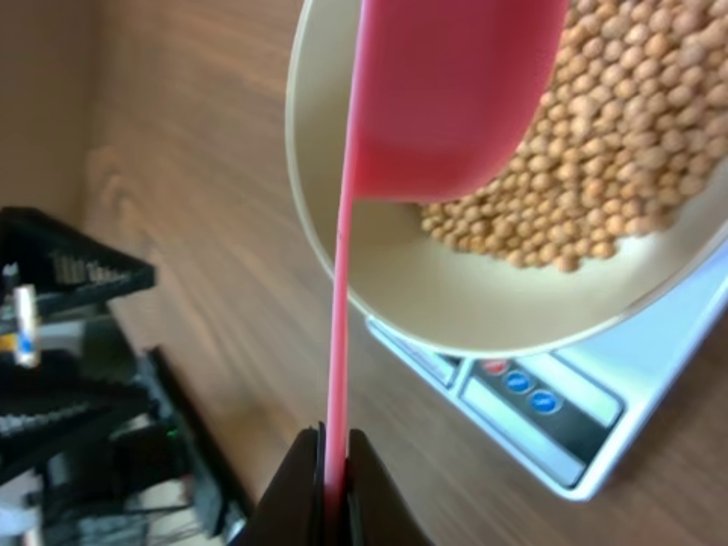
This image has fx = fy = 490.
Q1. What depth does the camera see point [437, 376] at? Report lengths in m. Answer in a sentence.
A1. Point [437, 376] sits 0.269m from the camera.

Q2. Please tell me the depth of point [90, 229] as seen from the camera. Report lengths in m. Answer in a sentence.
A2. Point [90, 229] lies at roughly 0.818m from the camera.

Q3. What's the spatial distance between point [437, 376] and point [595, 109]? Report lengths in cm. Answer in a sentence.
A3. The real-world distance between point [437, 376] and point [595, 109] is approximately 15.5cm.

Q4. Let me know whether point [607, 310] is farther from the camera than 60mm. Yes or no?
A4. Yes.

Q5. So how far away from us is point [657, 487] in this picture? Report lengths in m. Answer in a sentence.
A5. The estimated depth of point [657, 487] from the camera is 0.210m.

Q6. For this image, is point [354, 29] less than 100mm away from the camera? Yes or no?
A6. No.

